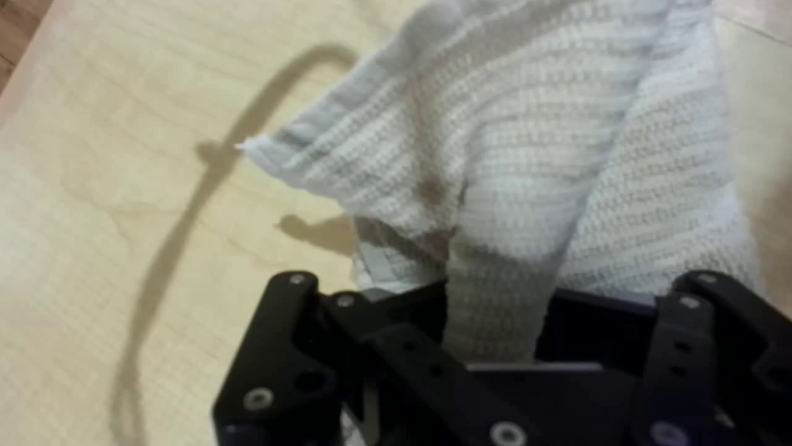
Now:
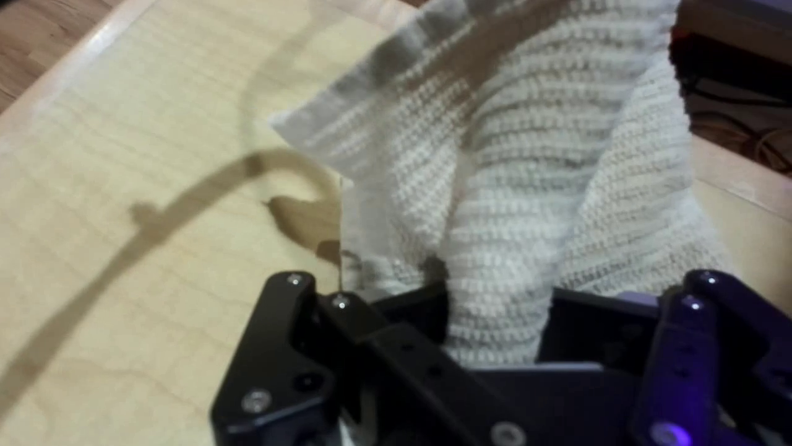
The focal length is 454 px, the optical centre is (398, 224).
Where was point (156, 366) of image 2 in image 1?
[194, 208]
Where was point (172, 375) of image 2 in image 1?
[207, 214]
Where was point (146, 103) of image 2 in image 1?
out of view
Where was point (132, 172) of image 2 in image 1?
[156, 47]
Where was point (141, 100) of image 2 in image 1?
out of view
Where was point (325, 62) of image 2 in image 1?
out of view
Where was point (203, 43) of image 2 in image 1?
out of view
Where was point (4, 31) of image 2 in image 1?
out of view
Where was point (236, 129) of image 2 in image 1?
out of view
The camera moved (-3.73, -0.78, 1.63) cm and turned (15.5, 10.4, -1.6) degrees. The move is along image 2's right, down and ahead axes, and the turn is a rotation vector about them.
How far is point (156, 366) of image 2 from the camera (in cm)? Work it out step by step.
Match in image 1: (194, 208)
Lens distortion: small
Without the rotation = (194, 208) rotated by (-15.5, -10.4, 1.6) degrees = (76, 330)
Shift in x = 76 − 156 = -80 px
Pixels from centre = 76 − 398 = -322 px
Depth = (focal length × move right − pixels from centre × move ahead) / shift = (454 × (-3.73) − (-322) × 1.63) / (-80) = (-1693.42 − (-524.86)) / (-80) = -1168.56 / (-80) = 14.6 cm
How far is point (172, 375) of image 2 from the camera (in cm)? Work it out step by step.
Match in image 1: (207, 214)
Lens distortion: small
Without the rotation = (207, 214) rotated by (-15.5, -10.4, 1.6) degrees = (91, 338)
Shift in x = 91 − 172 = -81 px
Pixels from centre = 91 − 398 = -307 px
Depth = (focal length × move right − pixels from centre × move ahead) / shift = (454 × (-3.73) − (-307) × 1.63) / (-81) = (-1693.42 − (-500.41)) / (-81) = -1193.01 / (-81) = 14.7 cm
